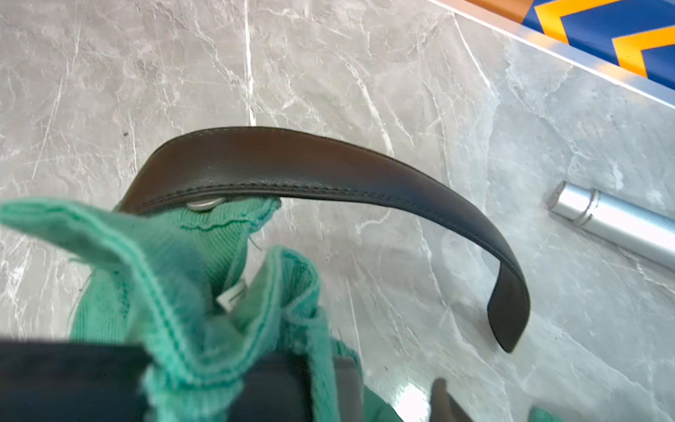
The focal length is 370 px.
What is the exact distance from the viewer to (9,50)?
15.74 inches

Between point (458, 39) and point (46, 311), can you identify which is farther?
point (458, 39)

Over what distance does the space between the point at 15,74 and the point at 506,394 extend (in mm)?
563

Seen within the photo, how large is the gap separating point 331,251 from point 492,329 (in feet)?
0.444

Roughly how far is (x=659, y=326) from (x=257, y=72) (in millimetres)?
406

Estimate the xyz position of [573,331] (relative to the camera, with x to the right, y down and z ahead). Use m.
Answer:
(0.178, 0.085, 0.299)

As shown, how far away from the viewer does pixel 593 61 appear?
40.4cm

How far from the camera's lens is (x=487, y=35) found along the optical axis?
0.412m

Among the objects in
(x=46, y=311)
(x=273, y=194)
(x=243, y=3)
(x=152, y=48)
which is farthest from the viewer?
(x=243, y=3)

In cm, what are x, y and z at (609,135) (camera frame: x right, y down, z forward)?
(25.2, -6.7, 36.6)

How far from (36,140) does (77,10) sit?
176 millimetres

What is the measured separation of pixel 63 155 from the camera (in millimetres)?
349

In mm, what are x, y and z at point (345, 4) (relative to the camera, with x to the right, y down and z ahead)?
(7, -225, 428)

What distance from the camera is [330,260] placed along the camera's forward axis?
31.6cm

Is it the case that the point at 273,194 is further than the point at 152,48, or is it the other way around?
the point at 152,48

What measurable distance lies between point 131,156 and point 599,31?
0.499 m

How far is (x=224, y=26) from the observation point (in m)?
0.415

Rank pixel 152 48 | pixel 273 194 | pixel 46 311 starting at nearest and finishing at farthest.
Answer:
pixel 273 194, pixel 46 311, pixel 152 48

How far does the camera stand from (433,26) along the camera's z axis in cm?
41.6

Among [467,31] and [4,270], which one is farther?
[467,31]

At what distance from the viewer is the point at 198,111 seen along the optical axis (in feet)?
1.216

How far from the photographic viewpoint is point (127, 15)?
0.421 meters

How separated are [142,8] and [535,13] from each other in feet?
1.501
